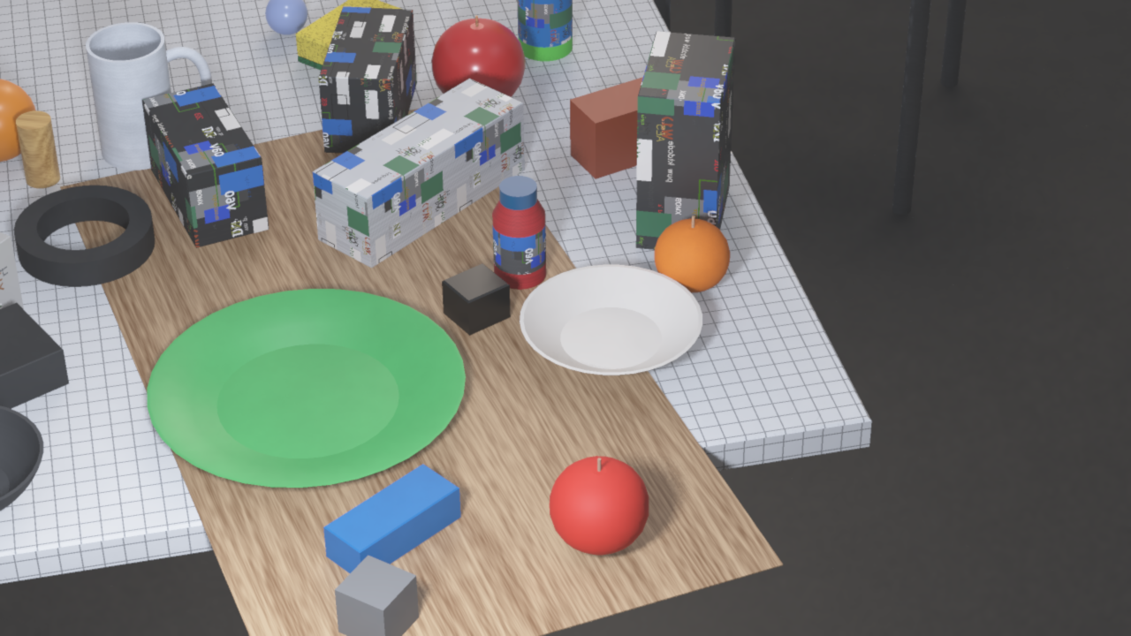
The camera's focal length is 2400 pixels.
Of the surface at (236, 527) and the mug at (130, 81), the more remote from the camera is the mug at (130, 81).
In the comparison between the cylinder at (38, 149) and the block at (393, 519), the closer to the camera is the block.
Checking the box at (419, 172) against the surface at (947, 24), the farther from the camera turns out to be the surface at (947, 24).
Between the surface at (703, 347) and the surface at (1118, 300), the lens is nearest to the surface at (703, 347).
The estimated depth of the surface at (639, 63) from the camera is 2.2 m.
